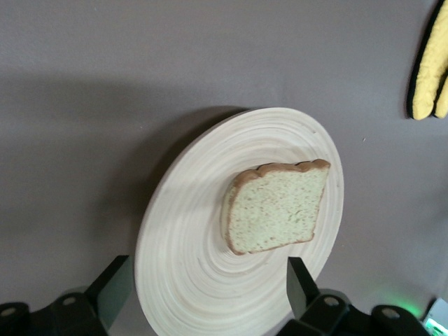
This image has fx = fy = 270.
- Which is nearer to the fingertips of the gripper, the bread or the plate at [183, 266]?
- the plate
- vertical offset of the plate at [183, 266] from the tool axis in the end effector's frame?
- down: 0.054 m
